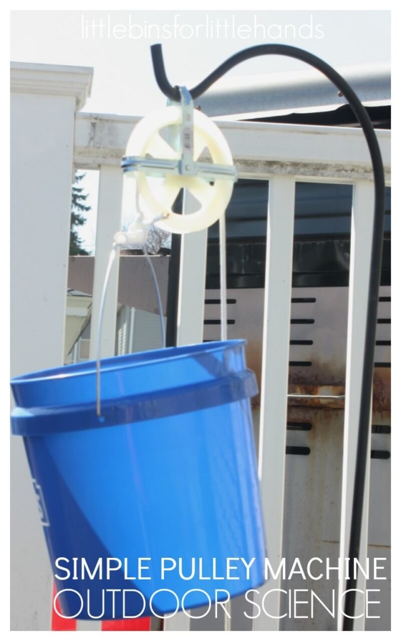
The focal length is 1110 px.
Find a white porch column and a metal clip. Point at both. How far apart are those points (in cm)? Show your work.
White porch column: at (37, 286), depth ≈ 147.1 cm
Metal clip: at (186, 134), depth ≈ 123.0 cm
Difference in the image plane ≈ 25.6 cm
Depth difference = 147.1 − 123.0 = 24.1 cm
Straight-line distance = √(difference in the image plane² + depth difference²) = √(25.6² + 24.1²) = 35.2 cm
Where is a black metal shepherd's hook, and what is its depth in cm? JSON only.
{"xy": [375, 260], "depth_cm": 137.4}
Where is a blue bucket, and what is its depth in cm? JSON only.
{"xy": [146, 479], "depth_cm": 116.1}
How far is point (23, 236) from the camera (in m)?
1.48
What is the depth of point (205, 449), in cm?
117.6
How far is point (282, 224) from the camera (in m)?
1.55
